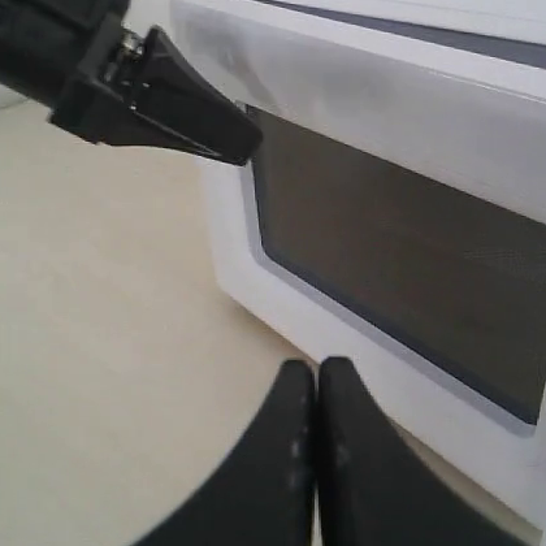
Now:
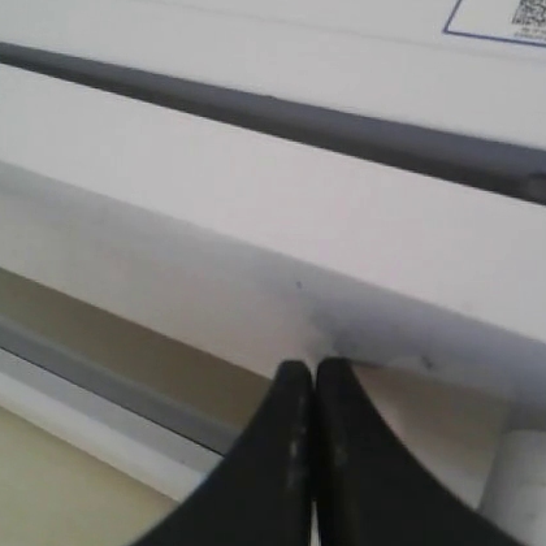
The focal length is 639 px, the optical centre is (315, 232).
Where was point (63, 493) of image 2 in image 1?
hidden
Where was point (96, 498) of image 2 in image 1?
hidden
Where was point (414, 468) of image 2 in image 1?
on the gripper
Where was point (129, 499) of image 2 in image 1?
hidden
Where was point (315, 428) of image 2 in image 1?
on the gripper
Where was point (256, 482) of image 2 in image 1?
on the gripper
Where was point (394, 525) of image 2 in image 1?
on the gripper
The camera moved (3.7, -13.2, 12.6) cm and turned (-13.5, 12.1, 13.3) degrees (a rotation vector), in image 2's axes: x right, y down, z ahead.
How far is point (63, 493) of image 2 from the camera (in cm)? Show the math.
Same point in image 1: hidden, so can't triangulate
Estimated depth ≈ 35.5 cm
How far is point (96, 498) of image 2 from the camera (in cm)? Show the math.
Same point in image 1: hidden, so can't triangulate
Estimated depth ≈ 35.2 cm
